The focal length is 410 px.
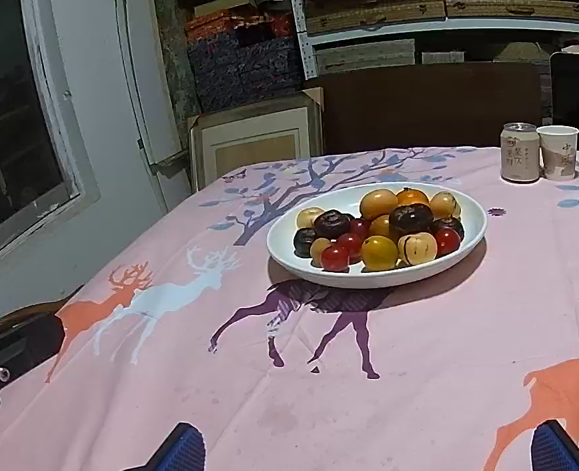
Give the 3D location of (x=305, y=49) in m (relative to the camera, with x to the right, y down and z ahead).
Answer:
(0.035, -0.765, 1.568)

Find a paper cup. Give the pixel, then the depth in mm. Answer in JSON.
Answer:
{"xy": [557, 153], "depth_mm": 545}

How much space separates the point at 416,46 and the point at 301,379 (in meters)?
1.468

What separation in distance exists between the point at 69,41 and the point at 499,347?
67.99 inches

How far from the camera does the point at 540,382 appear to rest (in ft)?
0.794

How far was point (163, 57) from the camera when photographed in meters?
1.735

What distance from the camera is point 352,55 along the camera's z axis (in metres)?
1.520

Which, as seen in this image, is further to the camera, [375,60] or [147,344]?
[375,60]

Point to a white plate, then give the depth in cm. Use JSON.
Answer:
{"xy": [474, 215], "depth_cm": 45.4}

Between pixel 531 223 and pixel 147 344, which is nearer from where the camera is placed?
pixel 147 344

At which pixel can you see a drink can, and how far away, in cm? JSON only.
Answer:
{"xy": [519, 153], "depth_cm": 56.4}

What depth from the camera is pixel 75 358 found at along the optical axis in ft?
1.380

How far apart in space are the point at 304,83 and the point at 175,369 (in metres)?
1.475

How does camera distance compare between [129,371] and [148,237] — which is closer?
[129,371]

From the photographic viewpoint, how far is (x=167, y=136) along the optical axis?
1825 mm

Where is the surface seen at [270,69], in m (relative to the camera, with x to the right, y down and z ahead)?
(-0.109, -0.738, 1.722)

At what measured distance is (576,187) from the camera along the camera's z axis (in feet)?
1.728

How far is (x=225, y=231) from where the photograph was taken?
64.1 centimetres

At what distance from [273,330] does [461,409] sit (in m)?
0.197

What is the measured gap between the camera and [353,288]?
1.367 feet
